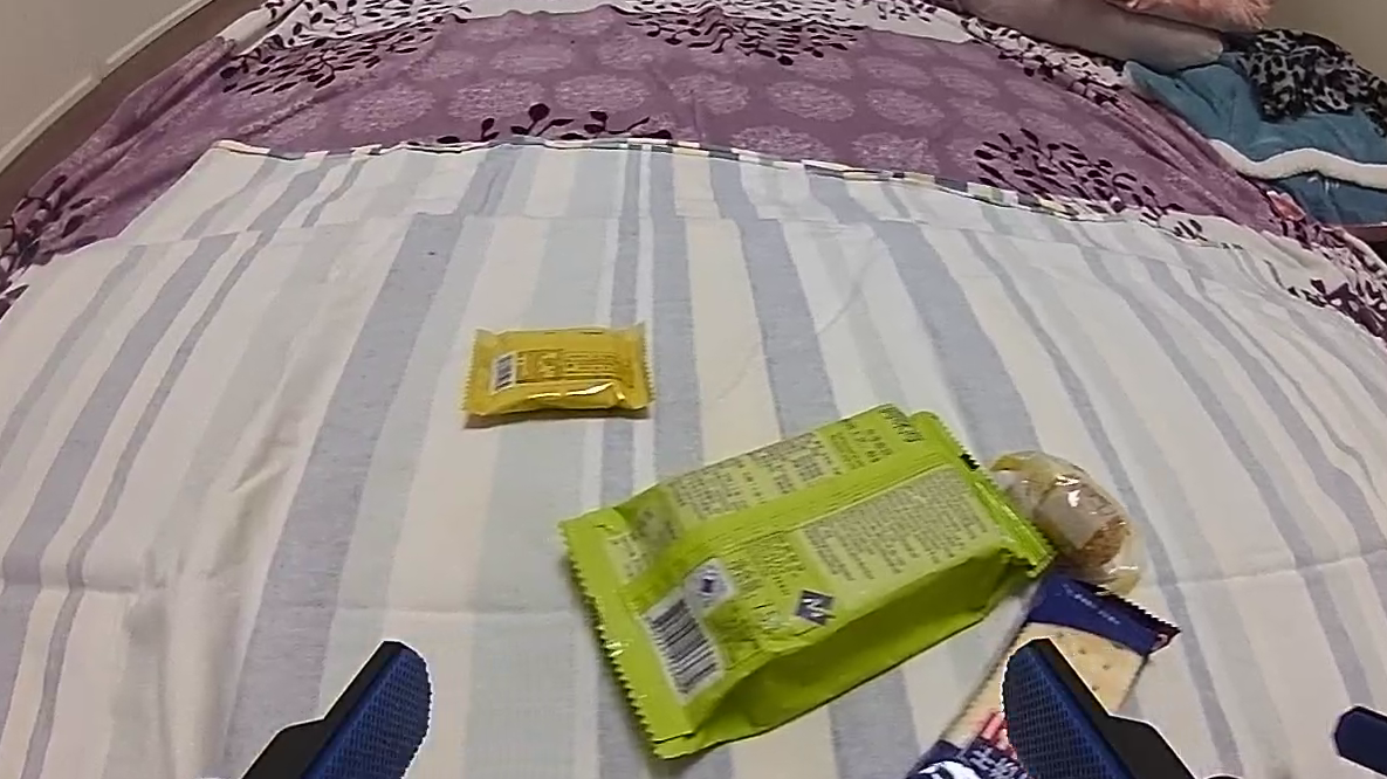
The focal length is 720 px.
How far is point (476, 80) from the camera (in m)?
0.68
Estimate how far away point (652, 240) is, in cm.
39.1
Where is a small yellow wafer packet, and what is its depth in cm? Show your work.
Position in the image: (584, 365)
Edges: (469, 374), (647, 370)
Span in the image = √((647 - 469)² + (374 - 370)²) = 178 px
Actual span ≈ 7.4 cm
Depth = focal length · actual span / span in the image = 720 · 7.4 / 178 = 29.9 cm
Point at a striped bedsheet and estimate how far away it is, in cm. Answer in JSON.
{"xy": [206, 470], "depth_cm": 24.4}
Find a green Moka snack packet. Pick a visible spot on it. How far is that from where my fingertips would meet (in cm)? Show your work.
Where the fingertips would meet: pixel (708, 636), depth ≈ 13.1 cm
Green Moka snack packet: pixel (778, 577), depth ≈ 19.5 cm
Forward = object depth - fingertip depth = 19.5 - 13.1 = 6.4 cm
Right of the fingertips ≈ 1.9 cm
Down from the fingertips ≈ 0.0 cm
Straight-line distance = √(forward² + right² + down²) = √(6.4² + 1.9² + 0.0²) = 6.7 cm
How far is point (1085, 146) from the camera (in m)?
0.78
